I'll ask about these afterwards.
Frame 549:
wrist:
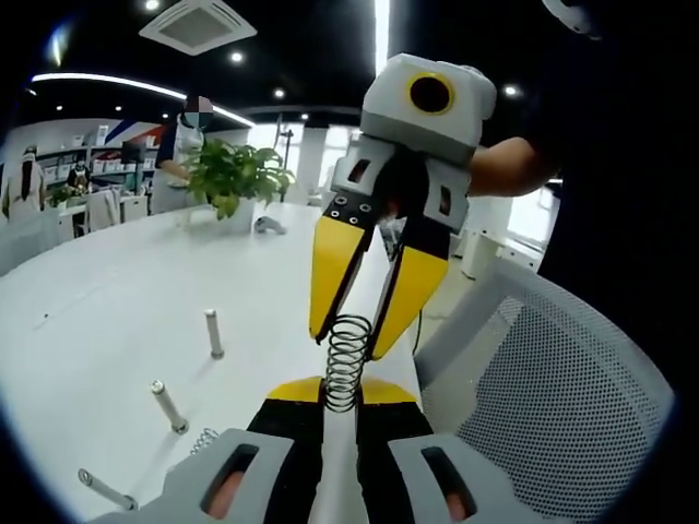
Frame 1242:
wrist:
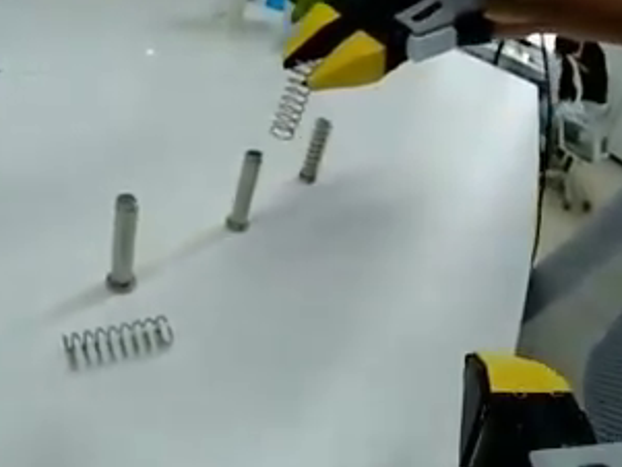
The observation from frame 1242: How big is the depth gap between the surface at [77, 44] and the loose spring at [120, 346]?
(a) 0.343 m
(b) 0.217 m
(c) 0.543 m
a
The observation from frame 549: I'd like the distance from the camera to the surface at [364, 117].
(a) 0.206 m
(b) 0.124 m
b
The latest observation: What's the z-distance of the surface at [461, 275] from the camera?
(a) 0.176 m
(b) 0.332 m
b
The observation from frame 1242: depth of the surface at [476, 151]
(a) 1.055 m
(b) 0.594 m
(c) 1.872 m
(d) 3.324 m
b
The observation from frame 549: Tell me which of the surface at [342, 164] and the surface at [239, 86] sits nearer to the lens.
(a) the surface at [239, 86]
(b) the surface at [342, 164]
b
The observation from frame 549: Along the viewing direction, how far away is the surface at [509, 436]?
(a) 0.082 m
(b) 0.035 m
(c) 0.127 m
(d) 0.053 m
c
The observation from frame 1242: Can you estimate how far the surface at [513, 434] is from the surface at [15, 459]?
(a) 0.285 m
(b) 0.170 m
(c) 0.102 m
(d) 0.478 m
b
